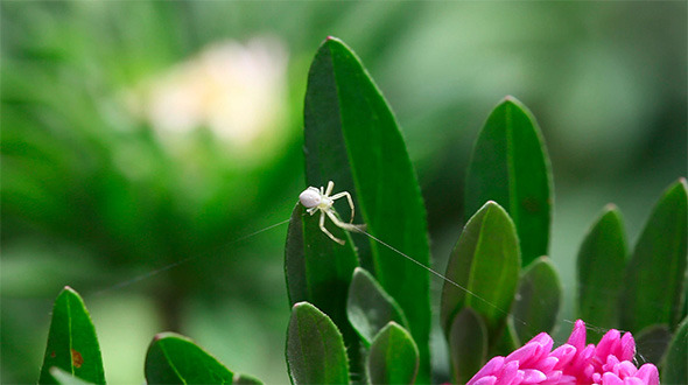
How wide do my fingers need to spread to hold the glossy green leaf located at (513,175)? (in cm)
1.2cm
The blurred white flower located at (219,93), length end to end? (in cm)
4.3cm
Of the blurred white flower located at (219,93) and the small spider on leaf located at (327,208), which sits deeper in the scene?
The blurred white flower
